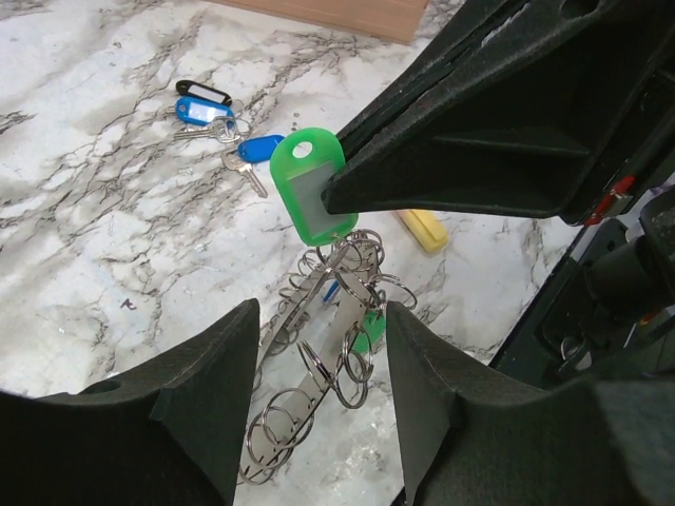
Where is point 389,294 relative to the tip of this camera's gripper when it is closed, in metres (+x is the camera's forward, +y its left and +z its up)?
(0.181, -0.046, -0.010)

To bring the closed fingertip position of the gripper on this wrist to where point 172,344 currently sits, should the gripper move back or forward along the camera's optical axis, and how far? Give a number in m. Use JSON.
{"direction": "forward", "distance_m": 0.116}

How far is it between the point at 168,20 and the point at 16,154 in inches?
7.75

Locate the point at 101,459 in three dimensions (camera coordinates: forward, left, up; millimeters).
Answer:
(54, 32, -27)

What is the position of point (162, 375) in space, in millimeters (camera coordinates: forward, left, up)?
(82, 35, -23)

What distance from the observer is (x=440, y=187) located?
0.440 ft

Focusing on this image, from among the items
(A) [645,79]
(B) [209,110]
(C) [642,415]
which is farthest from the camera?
(B) [209,110]

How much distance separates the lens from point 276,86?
0.396 metres

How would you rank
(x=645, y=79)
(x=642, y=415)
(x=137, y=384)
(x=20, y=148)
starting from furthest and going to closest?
(x=20, y=148)
(x=645, y=79)
(x=137, y=384)
(x=642, y=415)

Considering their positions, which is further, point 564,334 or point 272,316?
point 564,334

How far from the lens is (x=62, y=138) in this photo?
1.005ft

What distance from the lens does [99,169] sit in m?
0.304

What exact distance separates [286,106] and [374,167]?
11.76 inches

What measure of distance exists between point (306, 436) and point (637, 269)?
29.9 centimetres

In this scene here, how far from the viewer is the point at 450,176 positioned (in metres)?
0.132

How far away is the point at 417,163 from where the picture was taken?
4.87 inches

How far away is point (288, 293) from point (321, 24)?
324 millimetres

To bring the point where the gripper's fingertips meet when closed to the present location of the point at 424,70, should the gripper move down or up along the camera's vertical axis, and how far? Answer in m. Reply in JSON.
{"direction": "up", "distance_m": 0.073}

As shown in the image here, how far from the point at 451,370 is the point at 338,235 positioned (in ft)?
0.246

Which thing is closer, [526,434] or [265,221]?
[526,434]

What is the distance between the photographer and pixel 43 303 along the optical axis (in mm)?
254

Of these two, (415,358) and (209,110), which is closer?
(415,358)

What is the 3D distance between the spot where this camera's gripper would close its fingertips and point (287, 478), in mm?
156

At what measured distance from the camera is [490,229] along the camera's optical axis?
15.58 inches

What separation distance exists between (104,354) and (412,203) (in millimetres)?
219

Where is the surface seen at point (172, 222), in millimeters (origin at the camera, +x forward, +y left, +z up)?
(302, 124, 26)

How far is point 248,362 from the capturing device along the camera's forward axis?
0.128 meters
